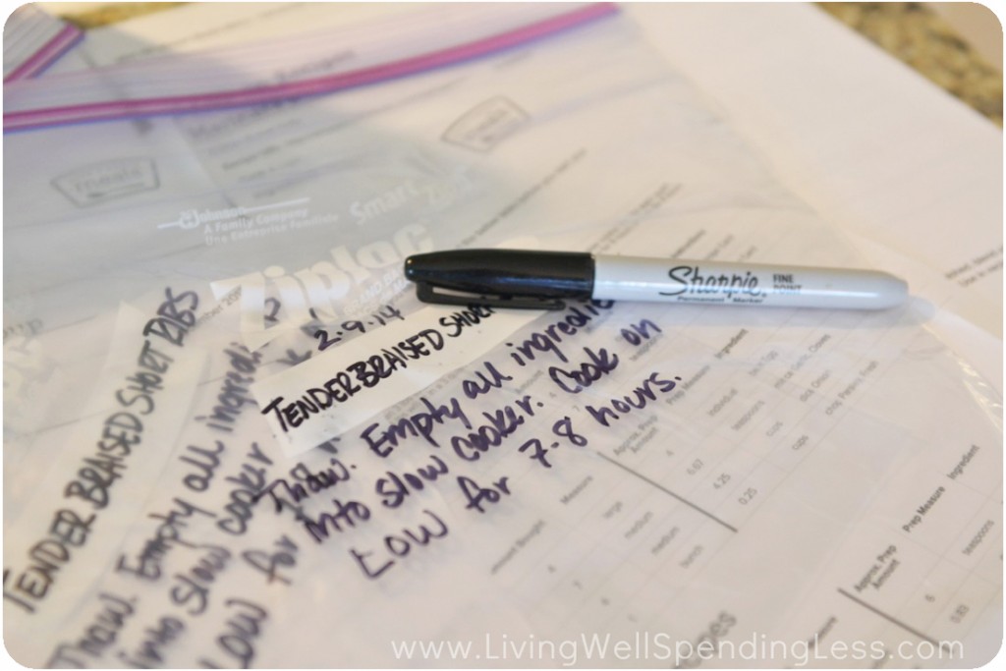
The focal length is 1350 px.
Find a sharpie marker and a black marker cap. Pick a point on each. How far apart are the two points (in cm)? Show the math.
Sharpie marker: at (639, 282), depth ≈ 36.4 cm
Black marker cap: at (502, 276), depth ≈ 36.2 cm
Offset across the image ≈ 3.7 cm
Depth offset = 36.4 − 36.2 = 0.2 cm
Total distance = √(offset across the image² + depth offset²) = √(3.7² + 0.2²) = 3.7 cm
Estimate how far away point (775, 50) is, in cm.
44.3
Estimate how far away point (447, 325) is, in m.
0.36
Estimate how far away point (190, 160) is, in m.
0.39
